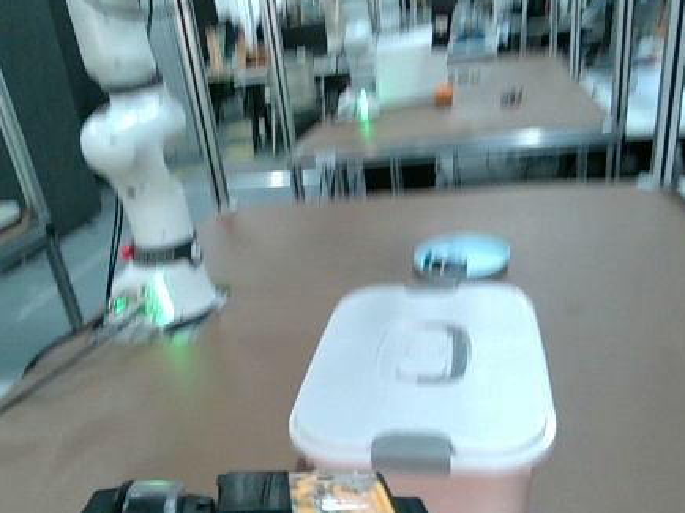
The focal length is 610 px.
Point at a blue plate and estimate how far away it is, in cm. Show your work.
Pixel: (461, 256)
Edges: (414, 258), (509, 258)
Span in the image = 509 - 414 = 95 px
Actual span ≈ 18.1 cm
Distance from the camera = focal length × actual span / span in the image = 610 × 18.1 / 95 = 116.2 cm
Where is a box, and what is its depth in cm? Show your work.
Pixel: (425, 392)
Edges: (309, 366), (552, 441)
Span in the image = √((552 - 309)² + (441 - 366)²) = 254 px
Actual span ≈ 24.9 cm
Distance from the camera = focal length × actual span / span in the image = 610 × 24.9 / 254 = 59.8 cm
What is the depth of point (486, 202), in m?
1.510
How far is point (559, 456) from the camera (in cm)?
69.2
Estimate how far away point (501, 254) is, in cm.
118.5
